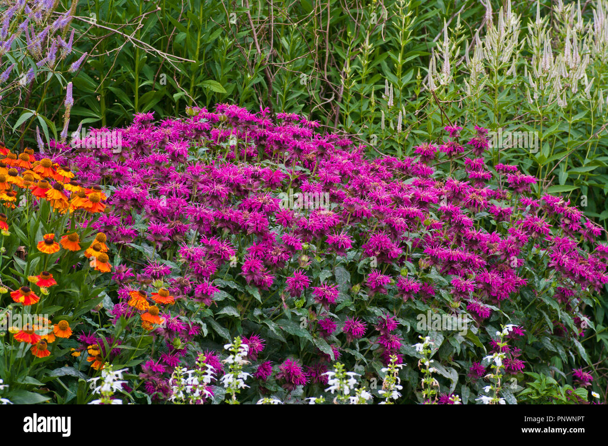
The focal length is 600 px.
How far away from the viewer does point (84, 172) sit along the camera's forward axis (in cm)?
319

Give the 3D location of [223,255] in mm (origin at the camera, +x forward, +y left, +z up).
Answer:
(2580, 350, -142)

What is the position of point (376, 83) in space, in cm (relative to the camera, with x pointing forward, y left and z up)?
(549, -67, 129)

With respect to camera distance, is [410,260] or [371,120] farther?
[371,120]

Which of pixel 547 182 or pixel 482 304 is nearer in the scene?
pixel 482 304

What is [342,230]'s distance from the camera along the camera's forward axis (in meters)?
3.08

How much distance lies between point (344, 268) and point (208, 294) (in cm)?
92

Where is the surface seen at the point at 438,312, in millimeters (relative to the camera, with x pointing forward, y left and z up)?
(2967, -670, -448)

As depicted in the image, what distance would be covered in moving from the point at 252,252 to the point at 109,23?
241 cm

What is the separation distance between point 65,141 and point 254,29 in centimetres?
186

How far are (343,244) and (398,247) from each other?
1.27ft

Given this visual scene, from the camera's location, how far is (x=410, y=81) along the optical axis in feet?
16.5

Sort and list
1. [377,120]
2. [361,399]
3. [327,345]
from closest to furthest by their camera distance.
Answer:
[361,399] < [327,345] < [377,120]

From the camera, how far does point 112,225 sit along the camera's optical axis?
2680mm

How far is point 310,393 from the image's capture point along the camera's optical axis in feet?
8.96

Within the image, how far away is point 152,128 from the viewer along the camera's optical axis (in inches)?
141

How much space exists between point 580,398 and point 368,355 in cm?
111

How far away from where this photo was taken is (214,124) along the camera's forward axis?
371cm

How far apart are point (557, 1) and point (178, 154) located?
4.56 metres

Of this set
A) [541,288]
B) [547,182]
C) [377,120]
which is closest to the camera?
[541,288]

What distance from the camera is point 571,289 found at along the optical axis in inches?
131

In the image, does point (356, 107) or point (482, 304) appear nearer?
point (482, 304)

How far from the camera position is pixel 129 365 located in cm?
225
